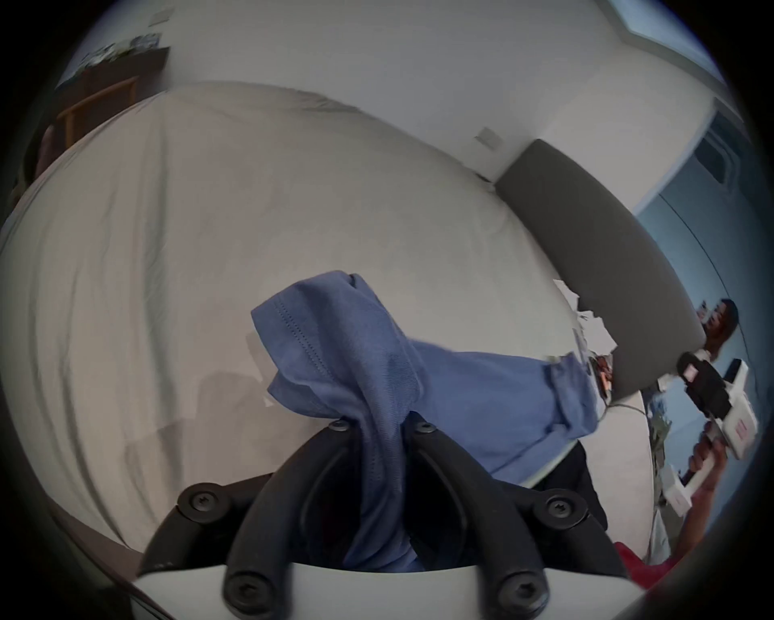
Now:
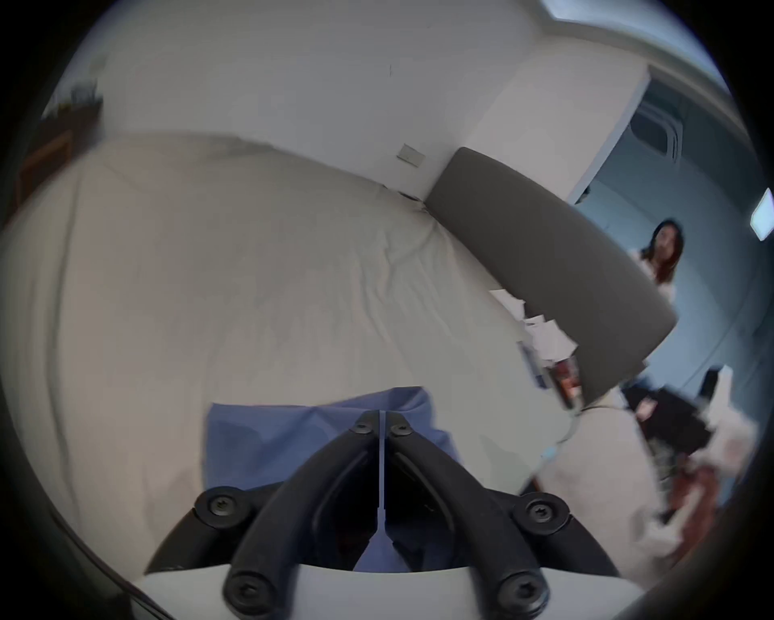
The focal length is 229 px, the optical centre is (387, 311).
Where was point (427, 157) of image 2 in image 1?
[505, 142]
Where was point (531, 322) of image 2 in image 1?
[583, 315]
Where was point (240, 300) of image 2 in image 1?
[392, 244]
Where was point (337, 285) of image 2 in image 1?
[456, 248]
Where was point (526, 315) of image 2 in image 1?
[579, 308]
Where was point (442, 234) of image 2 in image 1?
[514, 219]
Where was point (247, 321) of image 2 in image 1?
[402, 263]
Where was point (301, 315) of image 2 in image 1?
[440, 267]
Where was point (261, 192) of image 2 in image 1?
[369, 151]
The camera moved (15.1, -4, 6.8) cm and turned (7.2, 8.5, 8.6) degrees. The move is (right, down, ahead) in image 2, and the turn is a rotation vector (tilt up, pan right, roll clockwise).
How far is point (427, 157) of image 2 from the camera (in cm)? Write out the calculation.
Same point in image 1: (505, 142)
Lens distortion: too large to triangulate
Depth ~ 123.9 cm
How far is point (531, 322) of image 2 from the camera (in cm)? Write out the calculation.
Same point in image 1: (583, 315)
Lens distortion: too large to triangulate
Depth ~ 81.8 cm
